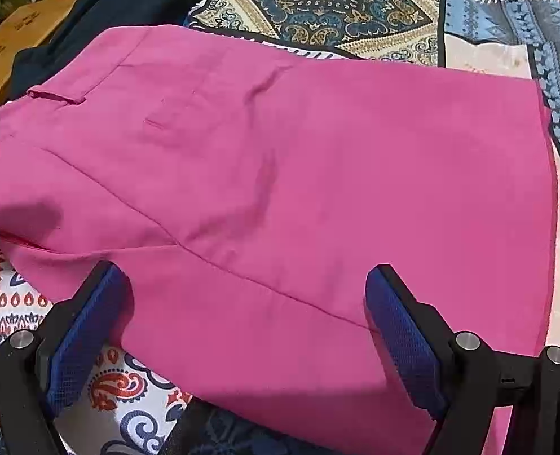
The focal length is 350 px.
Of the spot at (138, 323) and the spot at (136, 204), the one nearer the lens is the spot at (138, 323).
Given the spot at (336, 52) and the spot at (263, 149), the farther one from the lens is the spot at (336, 52).
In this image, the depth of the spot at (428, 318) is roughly nine centimetres.
